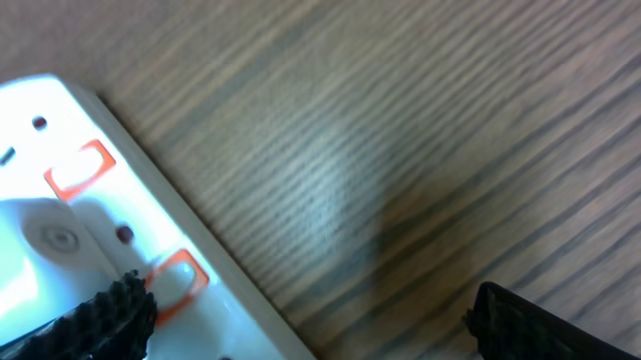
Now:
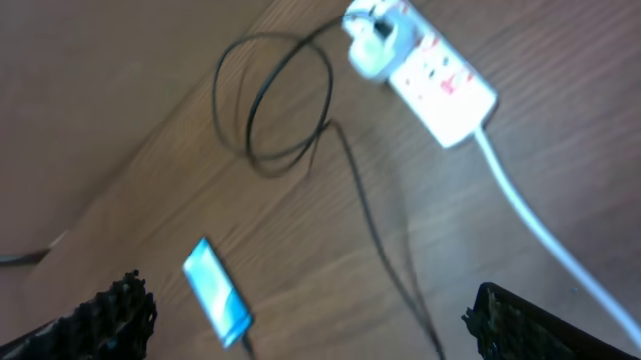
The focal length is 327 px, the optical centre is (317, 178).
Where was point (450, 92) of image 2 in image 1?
out of view
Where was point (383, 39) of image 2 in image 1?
out of view
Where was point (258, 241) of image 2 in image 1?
out of view
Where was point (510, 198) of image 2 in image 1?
out of view
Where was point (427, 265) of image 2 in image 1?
out of view
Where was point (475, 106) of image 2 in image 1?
out of view
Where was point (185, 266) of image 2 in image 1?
out of view
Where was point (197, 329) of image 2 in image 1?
out of view
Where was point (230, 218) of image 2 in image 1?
out of view
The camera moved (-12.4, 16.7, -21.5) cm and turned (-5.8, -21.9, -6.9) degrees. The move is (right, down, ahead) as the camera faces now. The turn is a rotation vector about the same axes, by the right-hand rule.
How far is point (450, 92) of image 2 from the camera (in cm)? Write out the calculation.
Match in image 1: out of view, so can't triangulate
Depth ≈ 31.9 cm
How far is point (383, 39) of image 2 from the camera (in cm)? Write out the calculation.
Match in image 1: out of view, so can't triangulate
Depth ≈ 32.7 cm
